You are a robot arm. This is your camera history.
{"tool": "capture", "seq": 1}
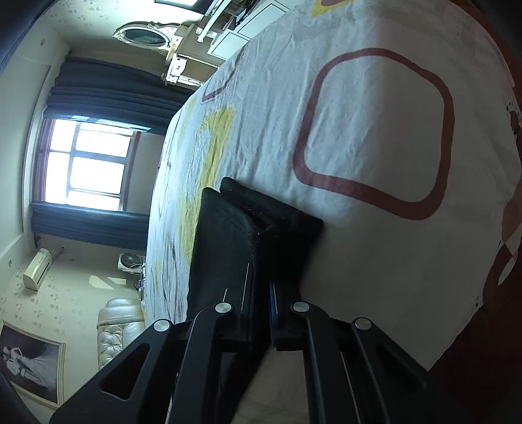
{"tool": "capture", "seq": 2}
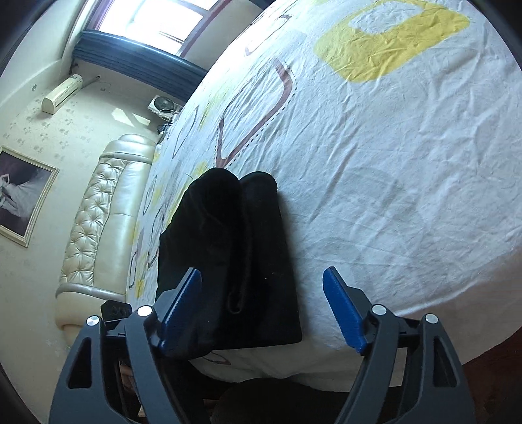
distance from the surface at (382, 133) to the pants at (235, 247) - 161mm
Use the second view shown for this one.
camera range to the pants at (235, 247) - 179mm
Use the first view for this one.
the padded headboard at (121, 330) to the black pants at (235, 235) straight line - 2023mm
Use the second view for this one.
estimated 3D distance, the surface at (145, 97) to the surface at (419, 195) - 3251mm
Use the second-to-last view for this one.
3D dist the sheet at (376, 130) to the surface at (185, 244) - 329mm
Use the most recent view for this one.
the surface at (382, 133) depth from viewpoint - 130mm
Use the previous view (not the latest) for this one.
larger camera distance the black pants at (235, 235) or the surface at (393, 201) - the black pants at (235, 235)
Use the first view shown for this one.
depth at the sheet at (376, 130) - 88mm
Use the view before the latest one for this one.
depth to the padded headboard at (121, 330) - 1307mm
